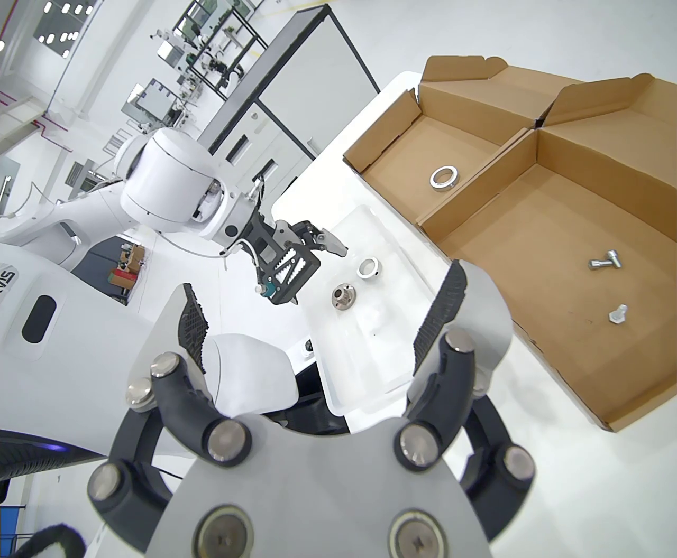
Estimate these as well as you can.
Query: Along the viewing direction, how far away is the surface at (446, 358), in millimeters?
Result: approximately 69 mm
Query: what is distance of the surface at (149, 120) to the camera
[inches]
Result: approximately 213.3 in
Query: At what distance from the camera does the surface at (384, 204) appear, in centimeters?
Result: approximately 55.7 cm
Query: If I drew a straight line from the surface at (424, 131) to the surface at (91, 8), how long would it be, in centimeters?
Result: approximately 715.7 cm
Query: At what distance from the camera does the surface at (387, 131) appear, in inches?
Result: approximately 23.5 in
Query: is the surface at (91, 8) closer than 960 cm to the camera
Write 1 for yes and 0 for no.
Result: 1
